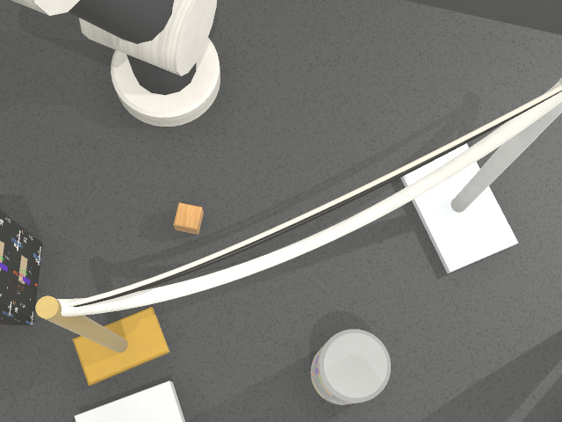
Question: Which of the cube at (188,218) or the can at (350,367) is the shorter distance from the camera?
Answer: the can

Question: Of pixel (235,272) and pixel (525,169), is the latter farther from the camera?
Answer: yes

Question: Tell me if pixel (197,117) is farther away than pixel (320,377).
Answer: yes

